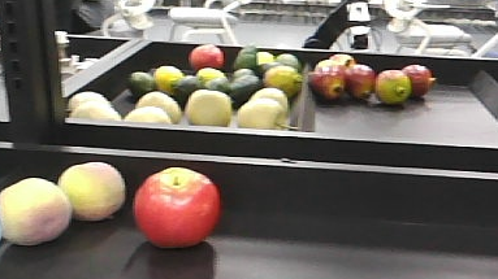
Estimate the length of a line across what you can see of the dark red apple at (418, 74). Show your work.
True size ≈ 7.0 cm
Edge pixels: (415, 64), (425, 93)
Size in pixels = √((425 − 415)² + (93 − 64)²) = 31 px
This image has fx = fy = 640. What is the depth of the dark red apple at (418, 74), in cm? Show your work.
Depth = focal length × true size ÷ size in pixels = 640 × 7.0 ÷ 31 = 144.5 cm
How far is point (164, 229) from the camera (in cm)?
71.7
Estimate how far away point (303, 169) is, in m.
0.833
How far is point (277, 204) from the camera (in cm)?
85.6
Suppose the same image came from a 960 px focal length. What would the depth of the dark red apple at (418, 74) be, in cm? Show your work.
Depth = focal length × true size ÷ size in pixels = 960 × 7.0 ÷ 31 = 216.8 cm
